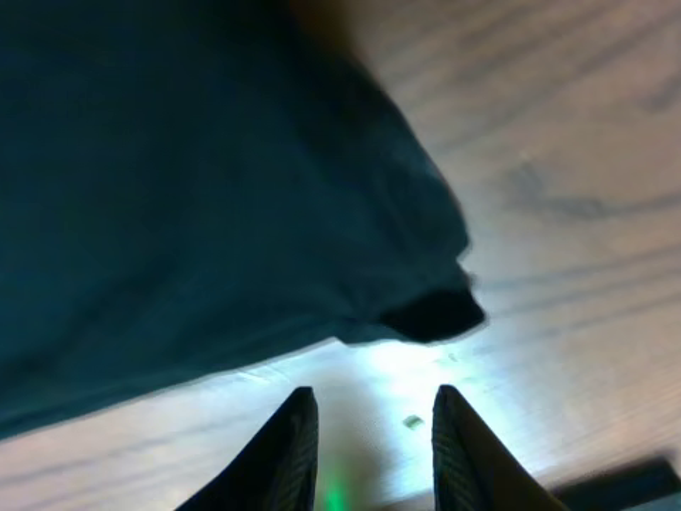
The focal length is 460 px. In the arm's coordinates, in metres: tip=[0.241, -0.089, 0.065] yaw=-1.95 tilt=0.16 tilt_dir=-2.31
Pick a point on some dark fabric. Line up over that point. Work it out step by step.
Dark fabric: at (192, 215)
Where the gripper would land: (343, 249)
Offset right in the image ≈ -0.050 m
Offset up in the image ≈ 0.015 m
Image right, in the arm's axes = (cos(yaw), sin(yaw)) = (cos(-1.95), sin(-1.95)) = (-0.370, -0.929)
Image up, in the arm's axes = (-sin(yaw), cos(yaw)) = (0.929, -0.370)
Move = offset right · image right + offset up · image up = -0.050 · (-0.370, -0.929) + 0.015 · (0.929, -0.370) = (0.032, 0.041) m
New position = tip + move = (0.241, -0.089) + (0.032, 0.041) = (0.273, -0.048) m
Distance to move = √(0.032² + 0.041²) = 0.052 m
Lined up to begin with (within 0.02 m)? 0.052 ≥ 0.02, so no
